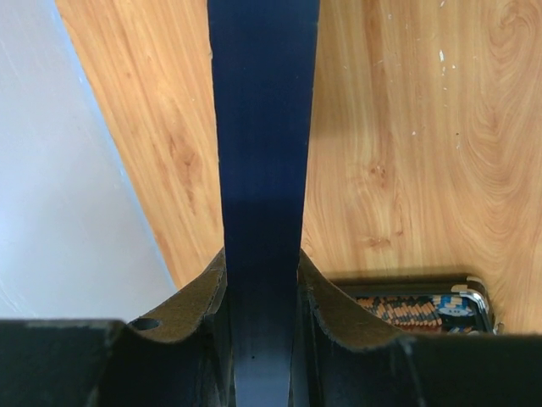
<question>How much further away from here is the surface at (423, 284) than the surface at (228, 106)?</question>
<answer>About 33.0 cm.</answer>
<question>Looking at this photo, what's the depth of the surface at (34, 229)?</question>
<answer>About 51.0 cm.</answer>
<question>Quick sanity check: the surface at (436, 231) more than 20 cm out from the camera? Write 1 for yes and 0 for no.</question>
<answer>1</answer>
<question>Tell me the distance from the viewpoint to the surface at (456, 96).</question>
<answer>About 31.2 cm.</answer>
<question>In three-dimensional space, how far apart are the surface at (34, 229) and the surface at (398, 231)?</question>
<answer>About 48.8 cm.</answer>
<question>For this photo, is the surface at (398, 231) or the surface at (1, 183) closer to the camera?</question>
<answer>The surface at (398, 231).</answer>
